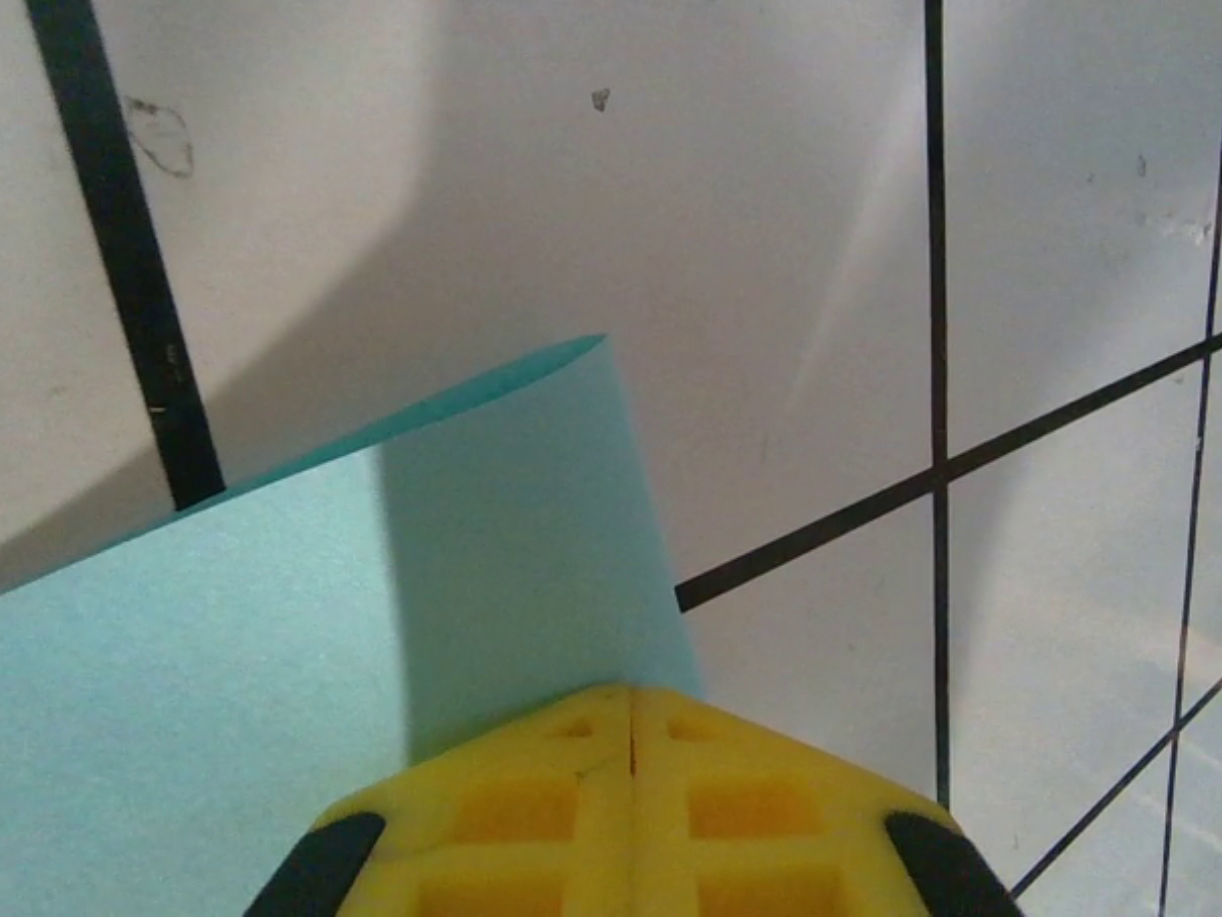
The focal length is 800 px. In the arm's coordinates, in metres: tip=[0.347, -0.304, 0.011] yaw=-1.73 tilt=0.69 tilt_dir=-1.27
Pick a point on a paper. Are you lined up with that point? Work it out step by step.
Paper: at (455, 568)
Where the gripper would land if it went straight down: (616, 723)
Error right in the image ~ -0.021 m
Error up in the image ~ 0.024 m
Image right, in the arm's axes = (cos(yaw), sin(yaw)) = (cos(-1.73), sin(-1.73)) = (-0.159, -0.987)
Image up, in the arm's axes = (-sin(yaw), cos(yaw)) = (0.987, -0.159)
Move = error right * image right + error up * image up = -0.021 * (-0.159, -0.987) + 0.024 * (0.987, -0.159) = (0.027, 0.017) m
New position = tip + move = (0.347, -0.304) + (0.027, 0.017) = (0.374, -0.287) m
Length of the move = sqrt(0.027**2 + 0.017**2) = 0.032 m
Lined up (within 0.02 m)? 0.032 >= 0.02, so no
